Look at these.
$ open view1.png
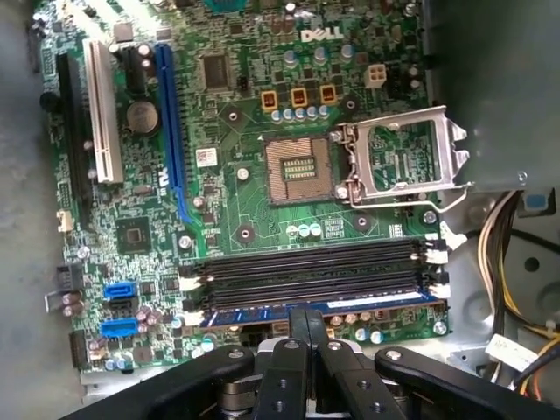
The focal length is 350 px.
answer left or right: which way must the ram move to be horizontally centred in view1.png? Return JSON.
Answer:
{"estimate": "left"}
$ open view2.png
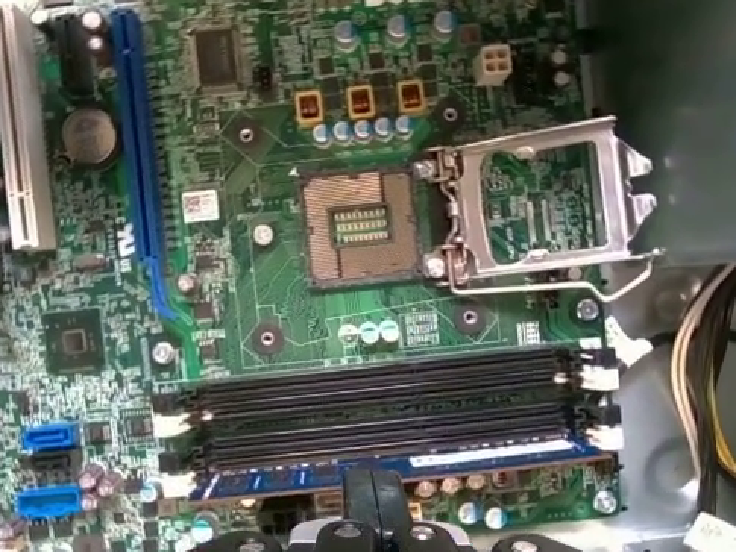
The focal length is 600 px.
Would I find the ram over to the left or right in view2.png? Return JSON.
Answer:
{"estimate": "right"}
